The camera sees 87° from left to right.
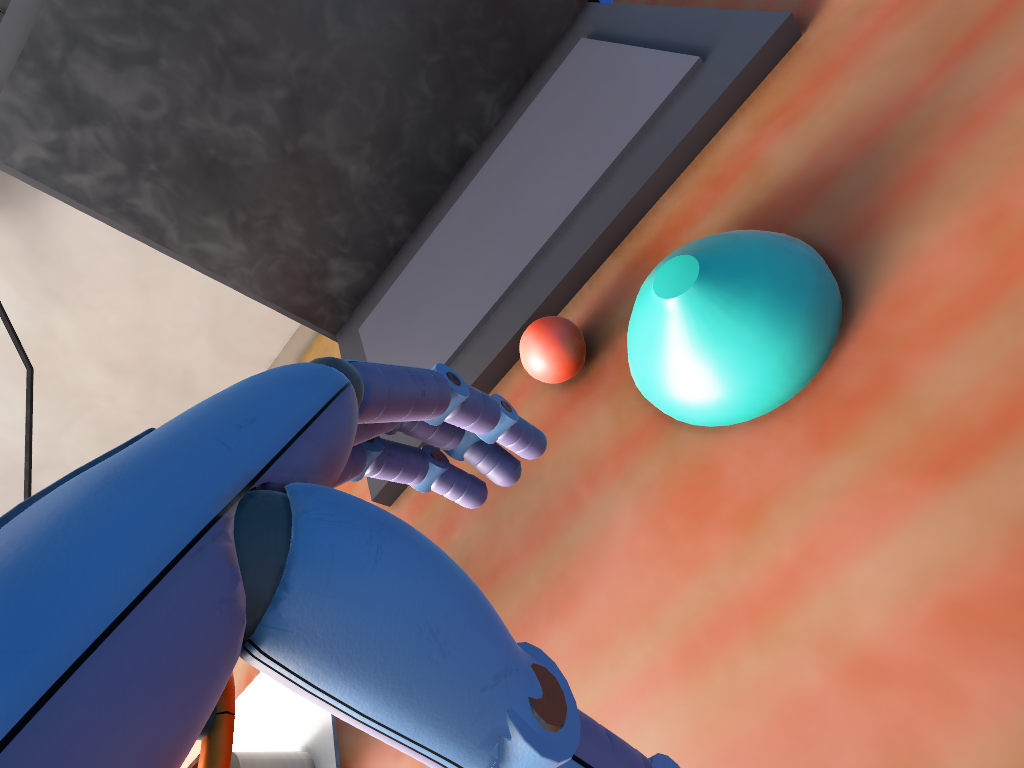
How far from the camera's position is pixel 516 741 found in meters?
0.088

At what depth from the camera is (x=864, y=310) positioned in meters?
0.245

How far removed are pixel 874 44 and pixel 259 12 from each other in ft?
1.490

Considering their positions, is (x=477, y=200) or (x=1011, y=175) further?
(x=477, y=200)

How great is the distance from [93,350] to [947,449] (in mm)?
3267

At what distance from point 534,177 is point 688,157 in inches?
5.48

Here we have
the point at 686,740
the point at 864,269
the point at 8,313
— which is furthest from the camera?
the point at 8,313

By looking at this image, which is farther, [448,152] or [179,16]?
[448,152]

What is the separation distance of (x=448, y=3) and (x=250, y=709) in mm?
646

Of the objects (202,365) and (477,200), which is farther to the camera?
(202,365)

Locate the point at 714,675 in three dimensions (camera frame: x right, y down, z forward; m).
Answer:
(0.084, 0.122, 0.226)

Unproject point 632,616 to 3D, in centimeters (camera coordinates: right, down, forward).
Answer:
(5.8, 11.2, 26.1)

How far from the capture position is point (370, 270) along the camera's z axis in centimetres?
60.8

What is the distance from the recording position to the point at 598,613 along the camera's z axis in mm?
275

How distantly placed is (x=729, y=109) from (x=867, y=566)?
0.944 ft

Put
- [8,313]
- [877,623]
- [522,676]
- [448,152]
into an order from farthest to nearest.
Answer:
[8,313] > [448,152] > [877,623] > [522,676]

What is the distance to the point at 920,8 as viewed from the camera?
0.289m

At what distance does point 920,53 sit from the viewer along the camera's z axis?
0.278 m

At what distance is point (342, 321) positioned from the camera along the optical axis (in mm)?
631

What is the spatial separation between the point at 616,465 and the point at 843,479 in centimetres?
11.3

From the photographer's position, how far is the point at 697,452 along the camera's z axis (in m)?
0.273

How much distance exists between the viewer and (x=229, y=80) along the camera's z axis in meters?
0.469

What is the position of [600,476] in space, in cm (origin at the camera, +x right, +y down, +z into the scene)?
(5.0, 5.3, 30.9)
